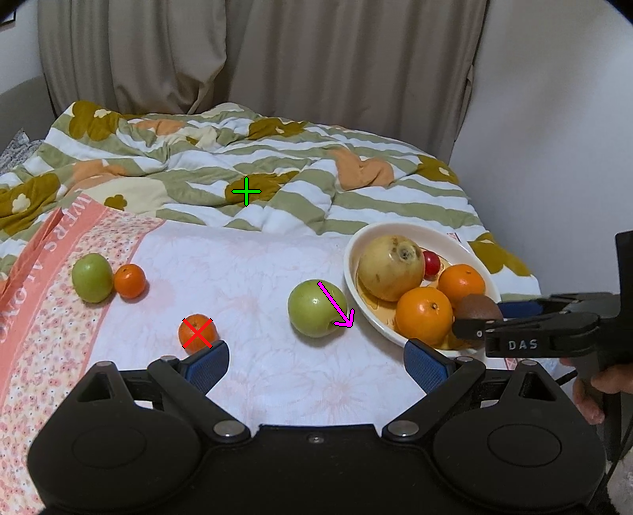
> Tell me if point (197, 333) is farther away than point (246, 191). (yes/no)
No.
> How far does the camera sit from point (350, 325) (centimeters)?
29.8
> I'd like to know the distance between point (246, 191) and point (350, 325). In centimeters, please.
54.4
